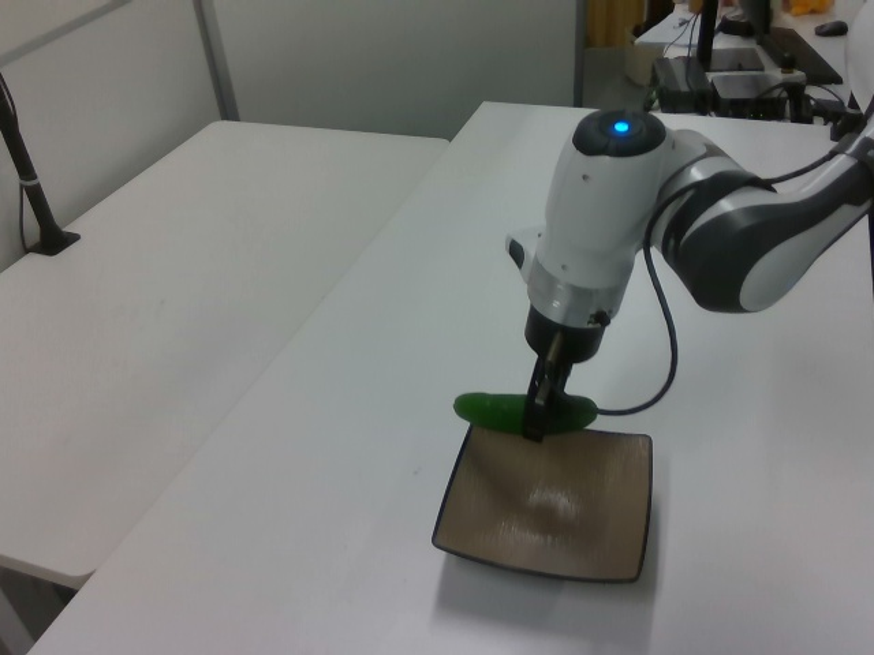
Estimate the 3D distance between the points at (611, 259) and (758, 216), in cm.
12.0
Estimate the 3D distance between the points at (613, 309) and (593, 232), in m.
0.098
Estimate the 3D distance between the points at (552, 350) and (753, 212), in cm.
22.1
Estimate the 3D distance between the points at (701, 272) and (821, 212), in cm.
10.0
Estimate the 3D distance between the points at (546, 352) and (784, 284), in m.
0.220
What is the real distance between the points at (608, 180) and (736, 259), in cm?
11.5
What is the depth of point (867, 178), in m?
0.643
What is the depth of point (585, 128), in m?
0.658
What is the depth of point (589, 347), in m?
0.775
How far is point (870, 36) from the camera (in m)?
0.681
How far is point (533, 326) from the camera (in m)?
0.780
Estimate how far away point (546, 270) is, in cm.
72.2
